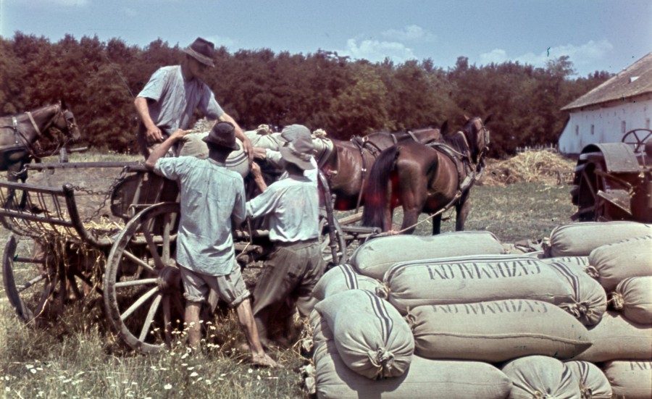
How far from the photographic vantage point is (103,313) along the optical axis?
5281mm

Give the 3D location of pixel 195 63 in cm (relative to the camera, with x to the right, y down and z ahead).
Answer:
(-110, -116, 531)

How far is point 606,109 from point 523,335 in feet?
107

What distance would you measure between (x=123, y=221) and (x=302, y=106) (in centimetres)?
2653

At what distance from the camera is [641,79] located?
28.8 m

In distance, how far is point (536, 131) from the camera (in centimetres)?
4253

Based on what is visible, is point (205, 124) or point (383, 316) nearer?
point (383, 316)

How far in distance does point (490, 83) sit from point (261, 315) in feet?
131

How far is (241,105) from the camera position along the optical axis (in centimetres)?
2973

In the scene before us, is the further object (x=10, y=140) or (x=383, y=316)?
(x=10, y=140)

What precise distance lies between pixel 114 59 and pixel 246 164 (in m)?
26.6

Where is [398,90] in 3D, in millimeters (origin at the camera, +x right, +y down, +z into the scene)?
(4077, -6147, 35406)

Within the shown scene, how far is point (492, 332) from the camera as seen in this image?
3.73 m

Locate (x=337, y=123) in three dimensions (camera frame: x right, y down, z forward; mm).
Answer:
(595, -3788, 31172)

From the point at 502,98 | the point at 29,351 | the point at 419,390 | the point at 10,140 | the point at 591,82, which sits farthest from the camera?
the point at 591,82

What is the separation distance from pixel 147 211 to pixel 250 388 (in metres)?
1.56

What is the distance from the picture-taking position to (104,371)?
13.6ft

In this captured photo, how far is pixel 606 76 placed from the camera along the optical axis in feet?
175

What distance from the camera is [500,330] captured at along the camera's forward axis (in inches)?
147

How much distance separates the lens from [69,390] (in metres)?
3.75

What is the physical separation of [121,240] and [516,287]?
8.97 feet

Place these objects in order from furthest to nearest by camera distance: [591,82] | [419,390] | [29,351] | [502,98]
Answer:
[591,82]
[502,98]
[29,351]
[419,390]

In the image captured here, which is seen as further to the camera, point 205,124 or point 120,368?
point 205,124
